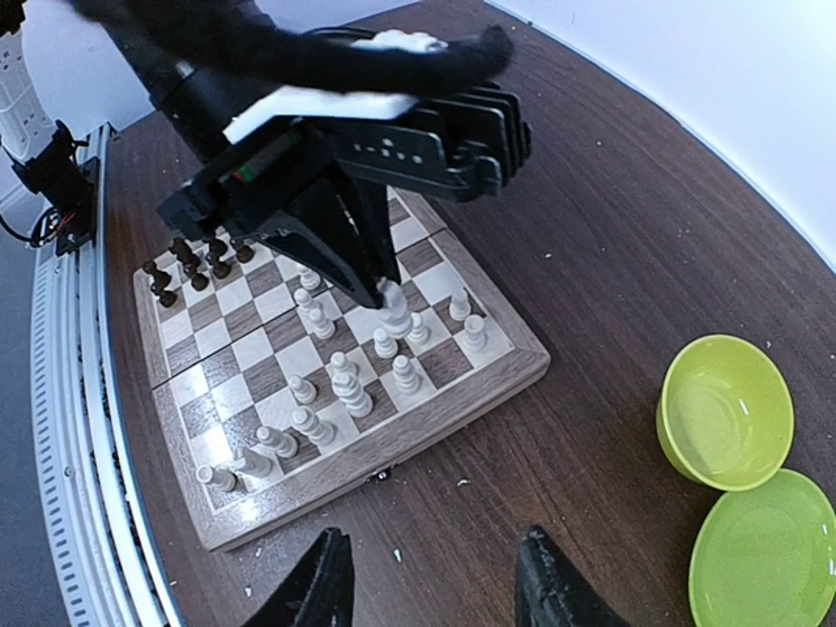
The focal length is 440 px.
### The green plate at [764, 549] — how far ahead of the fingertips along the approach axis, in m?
0.079 metres along the approach axis.

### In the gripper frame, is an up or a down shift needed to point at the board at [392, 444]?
In gripper coordinates, pointing straight at the board at [392, 444] requires the gripper to move down.

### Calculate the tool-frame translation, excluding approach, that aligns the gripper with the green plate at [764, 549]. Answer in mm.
Move the gripper 256 millimetres right and 172 millimetres down.

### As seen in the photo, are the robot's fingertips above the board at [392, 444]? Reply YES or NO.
NO.

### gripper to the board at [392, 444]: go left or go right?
The board at [392, 444]? left.

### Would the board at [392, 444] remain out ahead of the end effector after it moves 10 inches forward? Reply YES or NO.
NO.

